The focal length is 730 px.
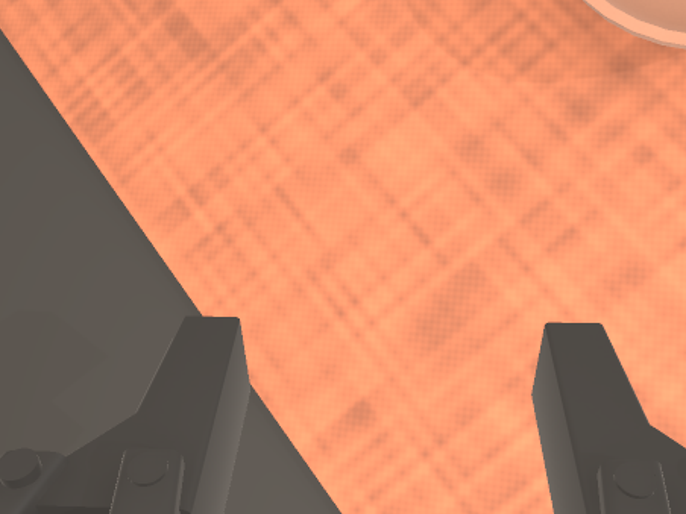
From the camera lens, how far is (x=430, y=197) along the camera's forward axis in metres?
0.201

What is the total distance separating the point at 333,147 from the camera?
0.693 ft

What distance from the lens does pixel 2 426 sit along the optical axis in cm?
22.3

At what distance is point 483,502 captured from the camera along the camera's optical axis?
181 mm

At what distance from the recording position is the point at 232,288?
0.690 ft

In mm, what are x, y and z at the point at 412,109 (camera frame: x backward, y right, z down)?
(-207, 20, -42)

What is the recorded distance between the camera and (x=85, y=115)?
23.5cm

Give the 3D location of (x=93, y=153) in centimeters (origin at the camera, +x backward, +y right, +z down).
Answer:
(-23.2, -7.7, -3.2)

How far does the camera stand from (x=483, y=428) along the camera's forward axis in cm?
18.5

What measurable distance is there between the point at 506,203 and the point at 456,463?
69mm

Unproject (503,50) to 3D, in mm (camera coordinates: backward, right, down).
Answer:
(-204, 45, -57)

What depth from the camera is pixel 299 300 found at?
20.4 centimetres

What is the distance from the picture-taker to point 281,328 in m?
0.204
